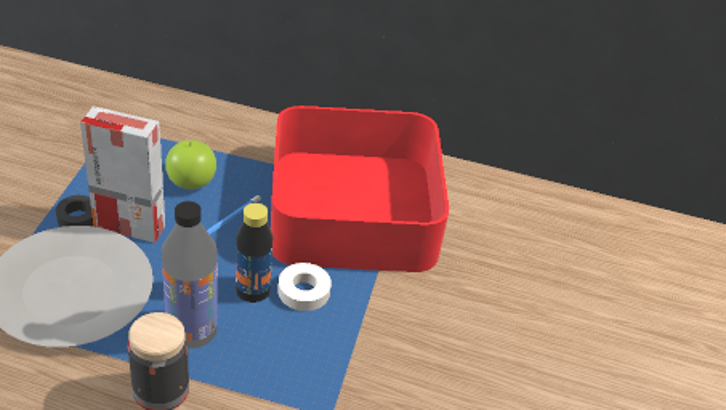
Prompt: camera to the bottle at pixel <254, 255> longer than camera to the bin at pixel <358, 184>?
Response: Nope.

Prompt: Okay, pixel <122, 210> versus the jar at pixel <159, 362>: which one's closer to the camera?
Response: The jar at pixel <159, 362>.

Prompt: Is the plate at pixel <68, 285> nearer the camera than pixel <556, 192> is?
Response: Yep.

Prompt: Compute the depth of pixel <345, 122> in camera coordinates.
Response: 1.41 m.

